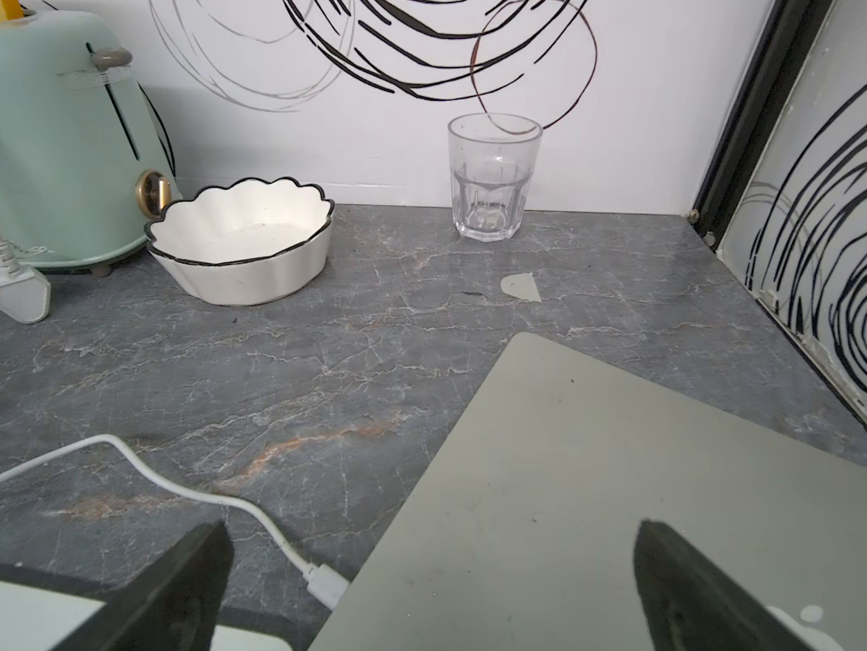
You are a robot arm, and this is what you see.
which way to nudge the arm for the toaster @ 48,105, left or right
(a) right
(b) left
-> (b) left
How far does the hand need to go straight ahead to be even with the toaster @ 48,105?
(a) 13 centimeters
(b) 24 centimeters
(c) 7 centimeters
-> (b) 24 centimeters
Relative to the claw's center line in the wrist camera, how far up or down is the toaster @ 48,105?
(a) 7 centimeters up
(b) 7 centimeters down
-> (a) 7 centimeters up
